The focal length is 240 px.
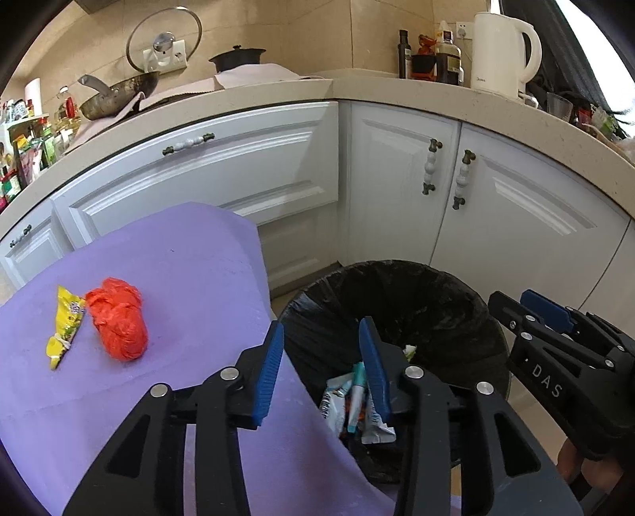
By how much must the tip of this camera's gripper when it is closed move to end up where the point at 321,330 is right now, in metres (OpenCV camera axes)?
(0.001, 0.045, 0.167)

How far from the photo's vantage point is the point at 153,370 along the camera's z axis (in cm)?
13.3

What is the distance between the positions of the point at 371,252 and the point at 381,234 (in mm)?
93

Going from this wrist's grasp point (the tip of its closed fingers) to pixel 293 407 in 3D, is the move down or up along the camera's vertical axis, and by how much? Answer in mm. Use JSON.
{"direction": "down", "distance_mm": 45}

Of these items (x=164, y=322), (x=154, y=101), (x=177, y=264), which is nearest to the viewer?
(x=164, y=322)

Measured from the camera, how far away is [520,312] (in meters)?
0.111

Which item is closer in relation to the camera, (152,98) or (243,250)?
(243,250)

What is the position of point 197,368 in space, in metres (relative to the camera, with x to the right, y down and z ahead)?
(-0.082, 0.068, 0.137)

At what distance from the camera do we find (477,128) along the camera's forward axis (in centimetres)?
29.6

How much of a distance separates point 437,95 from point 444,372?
1.439ft

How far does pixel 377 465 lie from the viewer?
15.4 cm

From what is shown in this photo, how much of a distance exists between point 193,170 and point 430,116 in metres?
0.511

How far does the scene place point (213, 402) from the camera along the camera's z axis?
61 millimetres

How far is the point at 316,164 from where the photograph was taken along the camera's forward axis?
2.048 feet

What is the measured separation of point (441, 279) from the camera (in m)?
0.294

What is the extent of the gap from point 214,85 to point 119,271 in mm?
528

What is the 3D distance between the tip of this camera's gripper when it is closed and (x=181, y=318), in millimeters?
117

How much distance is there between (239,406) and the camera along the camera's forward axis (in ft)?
0.211

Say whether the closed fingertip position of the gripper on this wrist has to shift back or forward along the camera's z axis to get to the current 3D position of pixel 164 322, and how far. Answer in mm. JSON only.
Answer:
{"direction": "forward", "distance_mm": 34}

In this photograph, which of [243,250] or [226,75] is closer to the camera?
[243,250]

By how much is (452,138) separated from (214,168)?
1.645 ft

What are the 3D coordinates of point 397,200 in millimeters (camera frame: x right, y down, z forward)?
(185, -161, 555)

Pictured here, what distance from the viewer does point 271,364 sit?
91 millimetres

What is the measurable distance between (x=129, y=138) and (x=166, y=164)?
12.2 cm

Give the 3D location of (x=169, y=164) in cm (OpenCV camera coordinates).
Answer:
(-33.2, -22.6, 42.5)

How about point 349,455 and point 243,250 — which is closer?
point 349,455

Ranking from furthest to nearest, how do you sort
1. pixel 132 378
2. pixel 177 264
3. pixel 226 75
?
pixel 226 75
pixel 177 264
pixel 132 378
